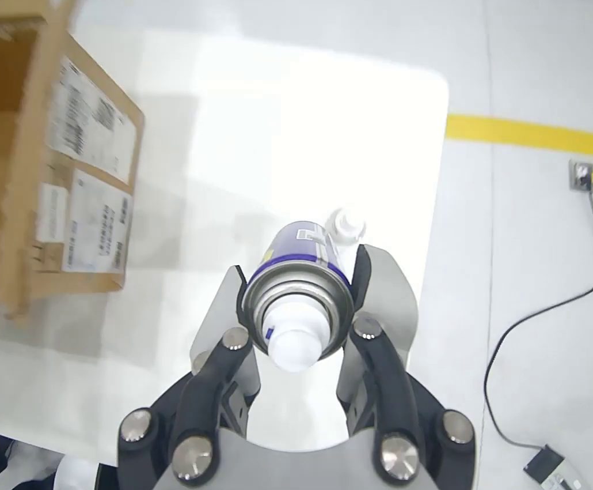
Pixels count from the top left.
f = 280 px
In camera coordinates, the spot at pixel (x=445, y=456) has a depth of 6.1 cm.
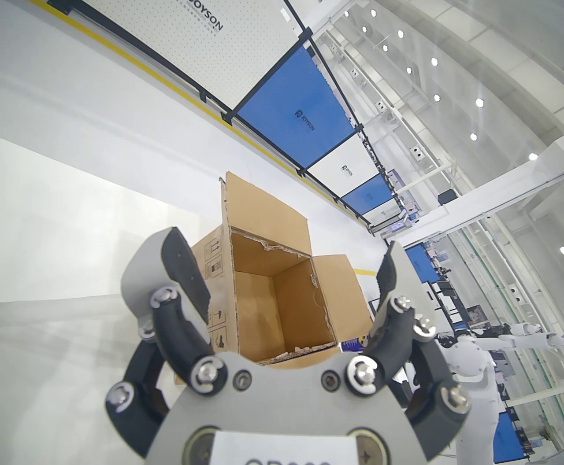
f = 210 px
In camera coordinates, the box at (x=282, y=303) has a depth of 61.0 cm.
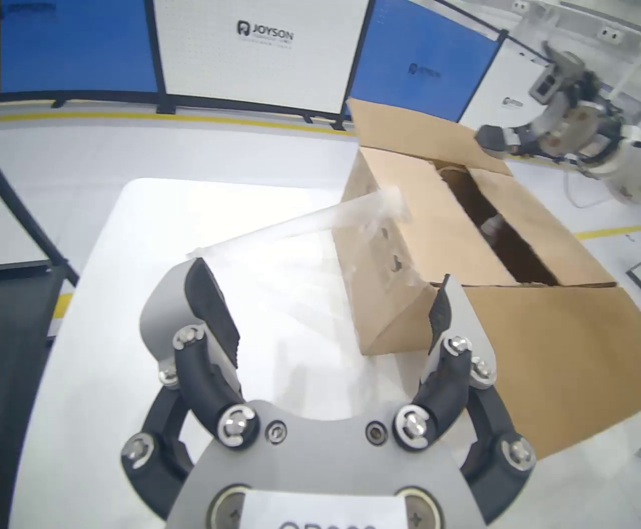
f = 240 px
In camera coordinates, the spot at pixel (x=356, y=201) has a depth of 26.0 cm.
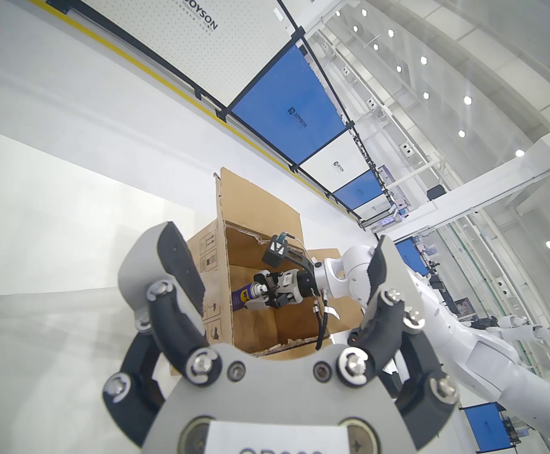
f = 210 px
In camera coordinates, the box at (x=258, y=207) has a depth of 48.6 cm.
